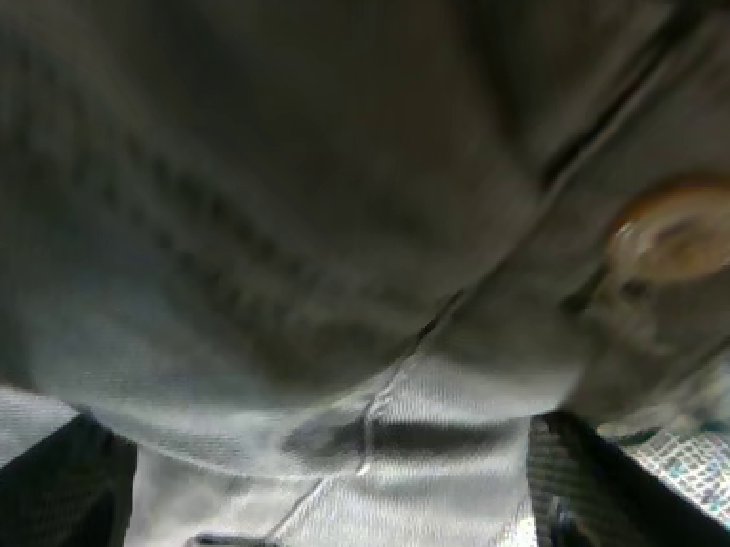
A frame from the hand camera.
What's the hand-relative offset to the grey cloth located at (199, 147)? left 17 millimeters, up 47 millimeters and forward 3 millimeters
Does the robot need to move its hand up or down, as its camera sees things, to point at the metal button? up
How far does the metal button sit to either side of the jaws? right 44 millimeters
